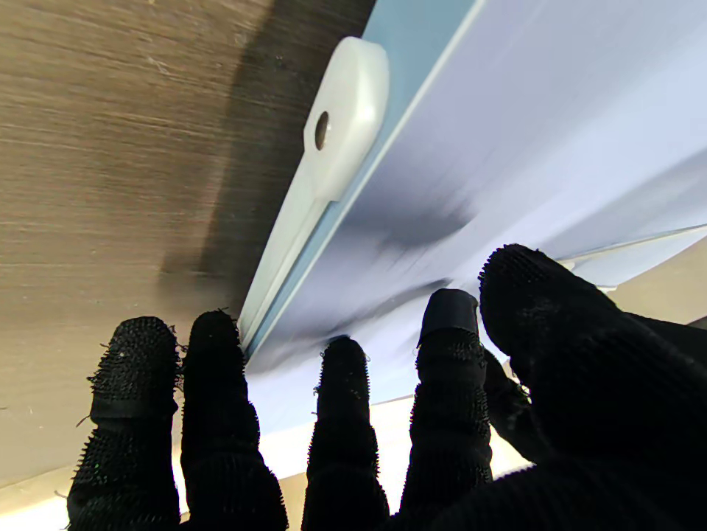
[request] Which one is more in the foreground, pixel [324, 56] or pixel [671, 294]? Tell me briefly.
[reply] Pixel [324, 56] is in front.
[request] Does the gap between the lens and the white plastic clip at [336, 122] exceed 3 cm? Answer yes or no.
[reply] Yes
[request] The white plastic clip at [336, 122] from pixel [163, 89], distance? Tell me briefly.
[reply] Estimated: 3.7 cm.
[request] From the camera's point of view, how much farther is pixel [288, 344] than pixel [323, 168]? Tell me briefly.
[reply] About 5.6 cm.
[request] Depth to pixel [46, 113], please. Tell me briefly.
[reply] Roughly 7.5 cm.
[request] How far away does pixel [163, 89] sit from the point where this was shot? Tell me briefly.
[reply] The camera is 7.9 cm from pixel [163, 89].
